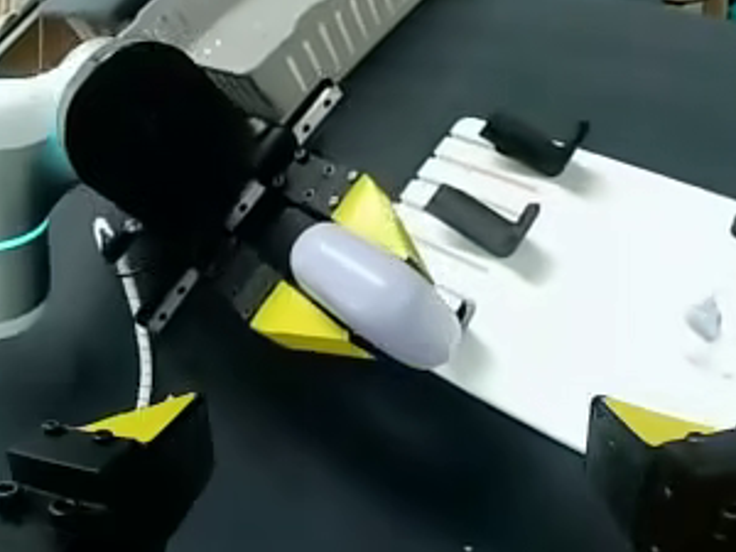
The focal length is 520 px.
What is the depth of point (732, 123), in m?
0.28
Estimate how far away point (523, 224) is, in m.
0.26
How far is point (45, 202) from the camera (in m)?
0.29
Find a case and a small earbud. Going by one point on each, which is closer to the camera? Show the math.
Case: pixel (369, 293), depth ≈ 13.5 cm
Small earbud: pixel (707, 322), depth ≈ 18.9 cm
Comparison: 13.5 < 18.9
Closer to the camera: case
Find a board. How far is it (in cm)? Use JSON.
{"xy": [663, 263], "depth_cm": 24.4}
